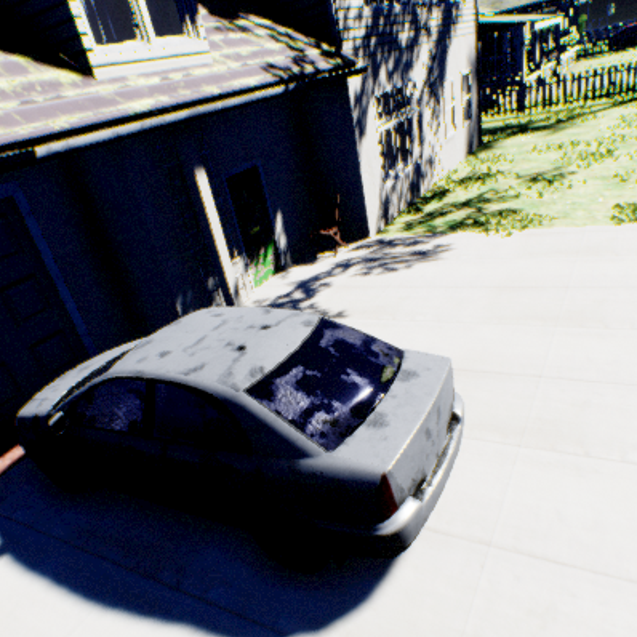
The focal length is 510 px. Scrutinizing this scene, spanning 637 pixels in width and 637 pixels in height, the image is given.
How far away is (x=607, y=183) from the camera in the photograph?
40.0 ft

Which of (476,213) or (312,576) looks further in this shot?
(476,213)

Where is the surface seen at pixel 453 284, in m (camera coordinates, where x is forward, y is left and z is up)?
(8.66, -2.24, 0.52)

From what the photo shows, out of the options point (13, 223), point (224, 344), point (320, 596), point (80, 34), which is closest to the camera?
point (320, 596)

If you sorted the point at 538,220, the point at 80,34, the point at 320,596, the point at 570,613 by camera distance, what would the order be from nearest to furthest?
1. the point at 570,613
2. the point at 320,596
3. the point at 80,34
4. the point at 538,220

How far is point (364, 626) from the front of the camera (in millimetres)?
3426

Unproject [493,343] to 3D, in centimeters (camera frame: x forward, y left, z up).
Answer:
(667, -227, -35)

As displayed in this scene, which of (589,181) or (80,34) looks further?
(589,181)

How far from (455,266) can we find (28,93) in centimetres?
682

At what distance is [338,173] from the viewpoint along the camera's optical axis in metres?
11.7

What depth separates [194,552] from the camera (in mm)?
4347

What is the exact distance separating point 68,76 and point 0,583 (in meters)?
5.25

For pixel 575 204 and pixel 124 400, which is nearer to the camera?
pixel 124 400

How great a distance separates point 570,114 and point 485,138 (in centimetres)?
368

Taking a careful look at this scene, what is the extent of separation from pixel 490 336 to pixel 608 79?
68.8 ft

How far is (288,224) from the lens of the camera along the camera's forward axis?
11310 mm

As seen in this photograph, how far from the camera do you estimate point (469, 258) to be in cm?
958

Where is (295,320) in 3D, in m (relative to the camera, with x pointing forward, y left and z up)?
(4.61, 0.21, -0.04)

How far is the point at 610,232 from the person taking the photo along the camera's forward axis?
30.6 ft

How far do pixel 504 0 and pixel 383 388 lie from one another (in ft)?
135

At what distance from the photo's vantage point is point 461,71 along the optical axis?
17320 millimetres

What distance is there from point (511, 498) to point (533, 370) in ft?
6.87

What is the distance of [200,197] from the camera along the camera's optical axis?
7.24m
